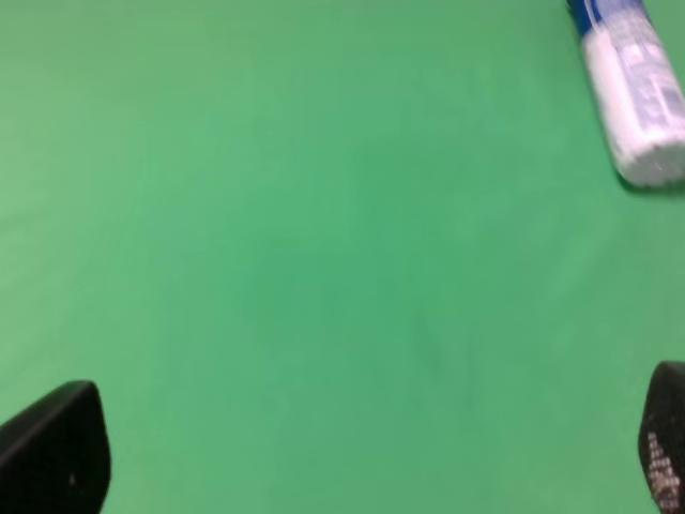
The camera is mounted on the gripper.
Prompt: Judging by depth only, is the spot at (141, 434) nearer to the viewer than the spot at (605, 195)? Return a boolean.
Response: true

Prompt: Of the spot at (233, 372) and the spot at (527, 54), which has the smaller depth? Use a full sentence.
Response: When the spot at (233, 372) and the spot at (527, 54) are compared by distance to the camera, the closer is the spot at (233, 372).

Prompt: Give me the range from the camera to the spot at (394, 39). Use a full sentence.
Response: Along the camera's viewing axis, the spot at (394, 39) is 0.487 m out.

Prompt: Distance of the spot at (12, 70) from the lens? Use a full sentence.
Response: The distance from the camera to the spot at (12, 70) is 0.447 m.

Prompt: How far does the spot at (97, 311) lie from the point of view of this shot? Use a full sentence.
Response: The spot at (97, 311) has a depth from the camera of 0.367 m.

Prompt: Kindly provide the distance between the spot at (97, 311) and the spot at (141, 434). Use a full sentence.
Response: The segment joining the spot at (97, 311) and the spot at (141, 434) has a length of 0.283 m.

